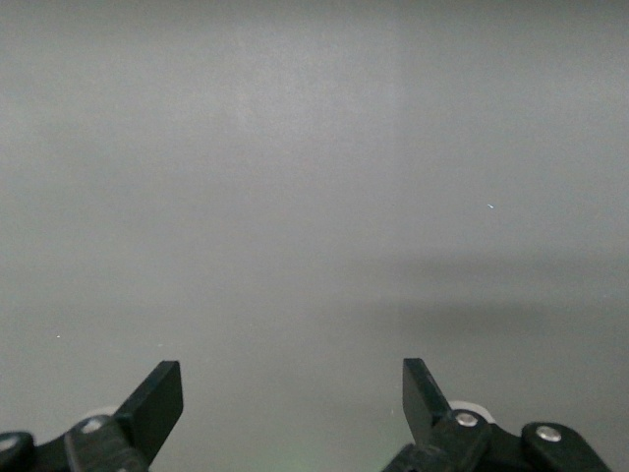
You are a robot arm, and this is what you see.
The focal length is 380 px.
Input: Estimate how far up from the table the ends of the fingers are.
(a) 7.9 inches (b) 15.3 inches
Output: (b)
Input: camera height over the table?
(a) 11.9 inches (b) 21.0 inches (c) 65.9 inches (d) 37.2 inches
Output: (b)
